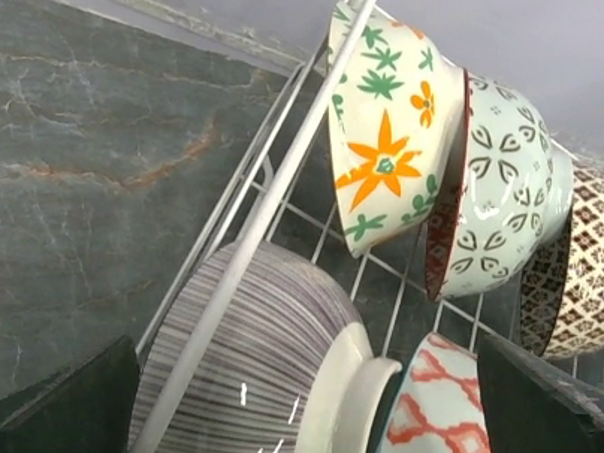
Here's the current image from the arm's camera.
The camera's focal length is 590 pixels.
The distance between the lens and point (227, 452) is 0.152 m.
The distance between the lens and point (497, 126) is 0.252 m.
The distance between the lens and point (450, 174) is 0.257 m.
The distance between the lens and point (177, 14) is 0.372 m.
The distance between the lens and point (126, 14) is 0.365 m.
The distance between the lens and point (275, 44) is 0.397 m.
